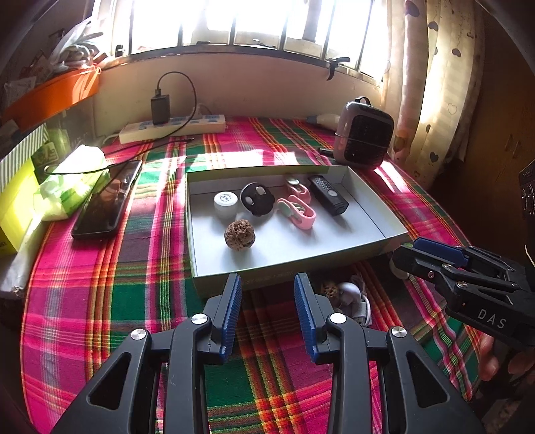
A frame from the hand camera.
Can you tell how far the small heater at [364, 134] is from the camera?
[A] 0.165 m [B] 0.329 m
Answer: [B]
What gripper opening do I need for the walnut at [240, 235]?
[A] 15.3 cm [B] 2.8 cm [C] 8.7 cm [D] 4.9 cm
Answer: [B]
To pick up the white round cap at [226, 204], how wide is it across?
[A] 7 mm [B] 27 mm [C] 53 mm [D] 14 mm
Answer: [B]
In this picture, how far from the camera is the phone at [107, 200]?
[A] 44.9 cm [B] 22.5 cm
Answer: [B]
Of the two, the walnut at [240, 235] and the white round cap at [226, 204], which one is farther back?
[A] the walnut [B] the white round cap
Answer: [B]
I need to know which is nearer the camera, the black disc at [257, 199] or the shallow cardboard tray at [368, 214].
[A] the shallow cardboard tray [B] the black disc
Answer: [B]
